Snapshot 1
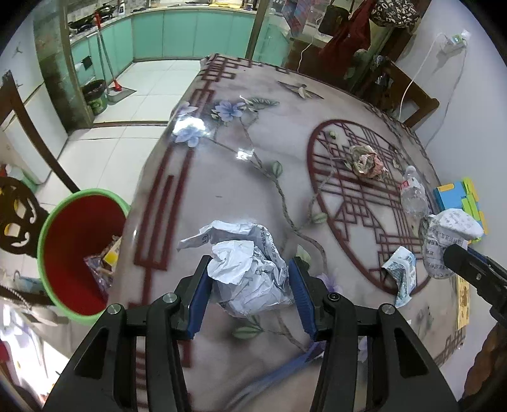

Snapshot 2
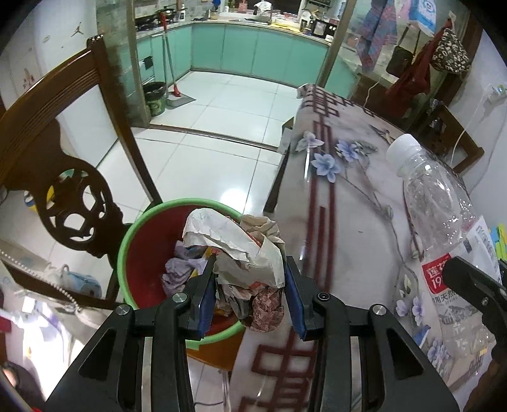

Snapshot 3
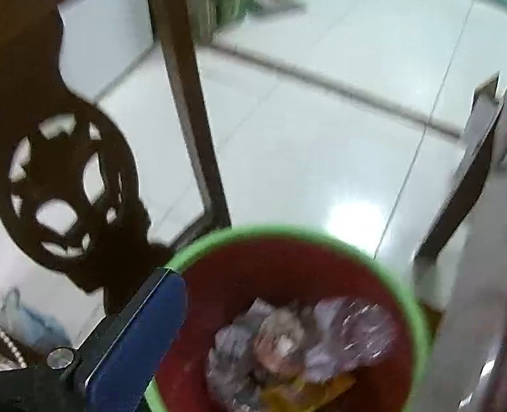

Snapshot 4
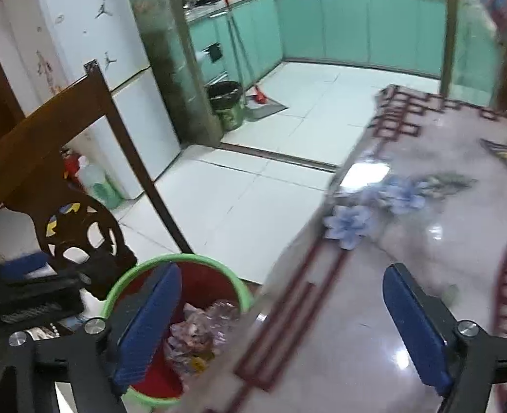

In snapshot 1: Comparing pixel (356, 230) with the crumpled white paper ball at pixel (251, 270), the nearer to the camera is the crumpled white paper ball at pixel (251, 270).
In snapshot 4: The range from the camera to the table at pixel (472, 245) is 28.6cm.
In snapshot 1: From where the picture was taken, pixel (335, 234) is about 25.9cm away.
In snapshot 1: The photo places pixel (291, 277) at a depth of 10.9cm.
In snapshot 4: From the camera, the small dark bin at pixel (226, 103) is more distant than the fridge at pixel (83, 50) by 71.6cm.
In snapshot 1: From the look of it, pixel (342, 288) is 22.4cm from the camera.
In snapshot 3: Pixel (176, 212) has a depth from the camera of 121.7cm.
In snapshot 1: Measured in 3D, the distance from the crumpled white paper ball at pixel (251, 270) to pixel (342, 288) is 18.9cm.
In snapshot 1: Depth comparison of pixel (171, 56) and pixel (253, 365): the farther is pixel (171, 56).
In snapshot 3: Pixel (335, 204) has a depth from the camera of 119.5cm.
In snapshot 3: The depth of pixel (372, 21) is 177.6cm.
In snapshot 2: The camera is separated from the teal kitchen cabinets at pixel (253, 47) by 177.3cm.
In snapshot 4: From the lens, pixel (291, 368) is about 25.3cm away.
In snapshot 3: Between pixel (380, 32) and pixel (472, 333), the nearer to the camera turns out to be pixel (472, 333).
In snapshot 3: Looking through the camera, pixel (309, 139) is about 134.1cm away.
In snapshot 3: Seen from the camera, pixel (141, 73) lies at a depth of 157.4cm.
